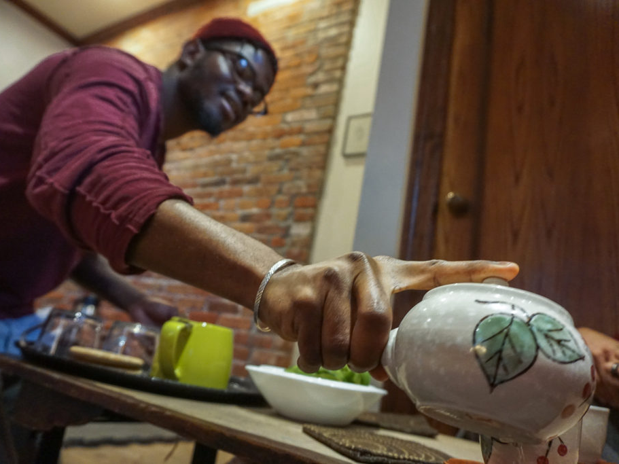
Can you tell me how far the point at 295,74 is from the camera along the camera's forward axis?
2368 mm

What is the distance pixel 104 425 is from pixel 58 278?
49.3 inches

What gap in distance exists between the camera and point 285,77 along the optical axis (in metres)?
2.40

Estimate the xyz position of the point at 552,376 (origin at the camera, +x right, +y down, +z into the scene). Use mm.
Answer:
(143, 85, 268)

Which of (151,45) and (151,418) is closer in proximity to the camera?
(151,418)

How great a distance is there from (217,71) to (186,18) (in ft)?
6.47

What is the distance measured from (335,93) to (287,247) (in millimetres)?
786

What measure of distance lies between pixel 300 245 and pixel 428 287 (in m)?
1.62

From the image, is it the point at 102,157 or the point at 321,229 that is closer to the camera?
the point at 102,157

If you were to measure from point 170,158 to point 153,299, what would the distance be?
5.73ft

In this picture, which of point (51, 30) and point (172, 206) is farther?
point (51, 30)

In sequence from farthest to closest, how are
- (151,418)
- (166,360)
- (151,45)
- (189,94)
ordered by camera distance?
1. (151,45)
2. (189,94)
3. (166,360)
4. (151,418)

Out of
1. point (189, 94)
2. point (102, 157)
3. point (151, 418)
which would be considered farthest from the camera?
point (189, 94)

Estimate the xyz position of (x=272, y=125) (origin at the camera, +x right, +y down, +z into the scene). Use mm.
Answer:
(-196, -565, 2356)

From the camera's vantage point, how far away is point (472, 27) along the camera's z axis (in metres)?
1.52

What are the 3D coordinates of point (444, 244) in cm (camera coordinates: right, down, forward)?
(40, 4, 135)

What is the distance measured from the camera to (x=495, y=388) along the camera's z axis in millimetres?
266

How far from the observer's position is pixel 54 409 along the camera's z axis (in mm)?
565

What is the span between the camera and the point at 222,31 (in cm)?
145

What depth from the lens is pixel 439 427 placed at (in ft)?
4.01

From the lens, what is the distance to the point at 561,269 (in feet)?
3.81

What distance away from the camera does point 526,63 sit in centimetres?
139

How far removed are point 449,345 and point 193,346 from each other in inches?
20.4
